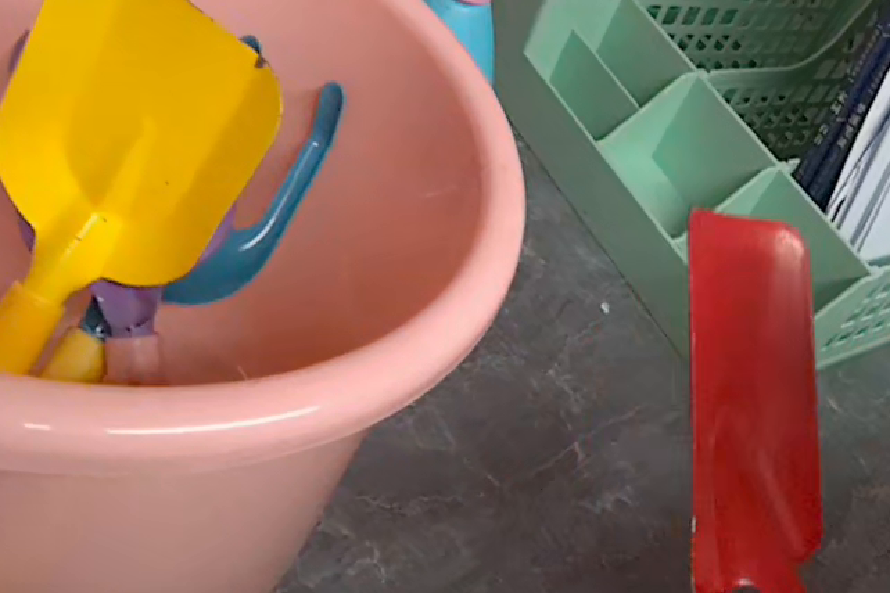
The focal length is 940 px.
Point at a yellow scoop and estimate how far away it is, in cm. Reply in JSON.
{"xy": [136, 126], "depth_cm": 28.4}
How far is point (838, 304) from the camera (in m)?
0.51
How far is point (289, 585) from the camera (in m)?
0.36
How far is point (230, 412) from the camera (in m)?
0.18
